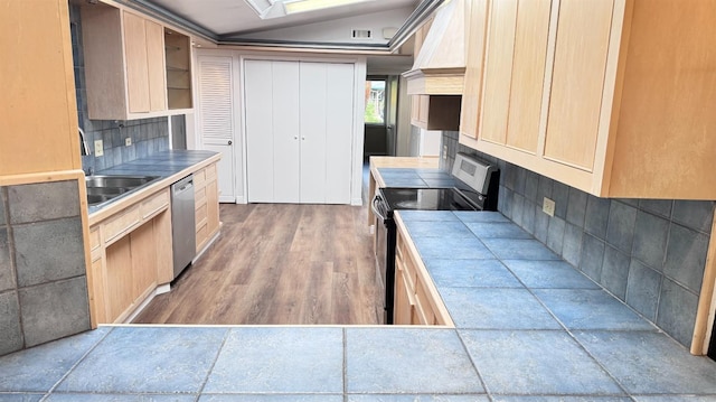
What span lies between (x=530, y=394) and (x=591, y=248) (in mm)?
873

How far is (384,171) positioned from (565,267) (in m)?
2.52

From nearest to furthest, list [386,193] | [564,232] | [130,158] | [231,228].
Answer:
[564,232] → [386,193] → [130,158] → [231,228]

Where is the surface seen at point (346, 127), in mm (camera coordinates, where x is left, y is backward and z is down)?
(161, -6727, -1013)

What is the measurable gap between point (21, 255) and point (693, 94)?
164 cm

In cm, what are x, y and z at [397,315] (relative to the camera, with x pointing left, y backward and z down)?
(-22, -272, 63)

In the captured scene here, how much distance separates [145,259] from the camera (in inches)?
137

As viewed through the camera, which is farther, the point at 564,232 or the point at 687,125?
the point at 564,232

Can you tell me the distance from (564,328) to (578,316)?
0.11 meters

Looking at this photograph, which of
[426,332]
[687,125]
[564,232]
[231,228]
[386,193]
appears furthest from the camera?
[231,228]

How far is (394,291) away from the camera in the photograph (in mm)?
2947

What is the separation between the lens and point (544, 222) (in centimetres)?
221

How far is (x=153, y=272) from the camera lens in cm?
363

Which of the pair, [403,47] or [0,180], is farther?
[403,47]

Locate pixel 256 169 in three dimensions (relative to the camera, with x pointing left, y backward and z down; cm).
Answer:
(141, -681, -44)

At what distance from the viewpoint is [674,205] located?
4.43 feet

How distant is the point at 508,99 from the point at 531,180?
2.32 ft

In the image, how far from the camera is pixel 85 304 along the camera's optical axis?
52.4 inches

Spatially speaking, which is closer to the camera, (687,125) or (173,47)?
(687,125)

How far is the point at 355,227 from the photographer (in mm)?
5781

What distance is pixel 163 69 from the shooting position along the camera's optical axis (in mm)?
4277

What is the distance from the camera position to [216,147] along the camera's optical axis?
22.0 ft

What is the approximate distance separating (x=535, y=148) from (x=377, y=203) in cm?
184
